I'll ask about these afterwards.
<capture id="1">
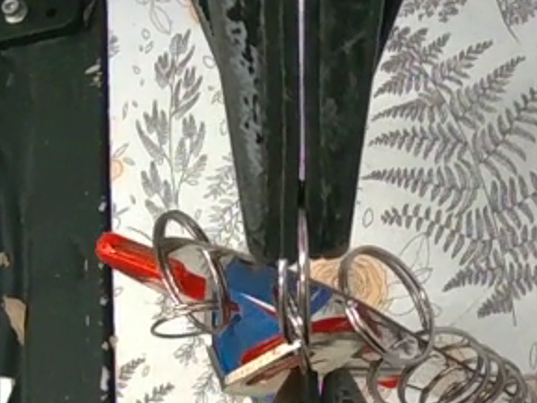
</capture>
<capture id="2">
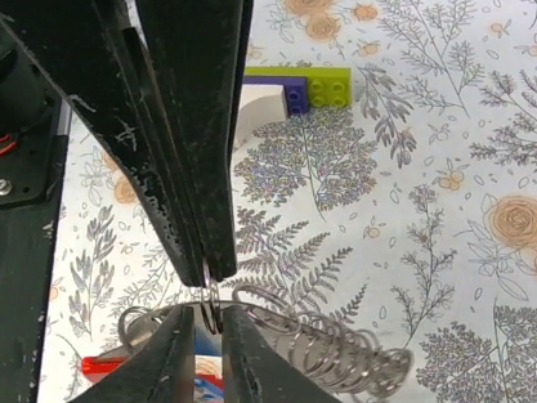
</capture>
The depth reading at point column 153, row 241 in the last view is 413 millimeters.
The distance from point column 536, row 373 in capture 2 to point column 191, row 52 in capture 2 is 306 millimeters.
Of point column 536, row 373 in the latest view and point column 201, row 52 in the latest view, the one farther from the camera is point column 536, row 373 in the latest view.
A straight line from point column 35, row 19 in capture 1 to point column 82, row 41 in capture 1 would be 30 millimeters long.
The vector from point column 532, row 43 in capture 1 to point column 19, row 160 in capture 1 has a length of 266 millimeters.
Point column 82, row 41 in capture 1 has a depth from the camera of 454 millimeters.
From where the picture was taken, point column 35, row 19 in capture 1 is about 460 millimeters away.
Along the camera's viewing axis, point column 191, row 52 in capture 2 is 103 millimeters out.
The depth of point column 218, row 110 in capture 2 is 112 millimeters.
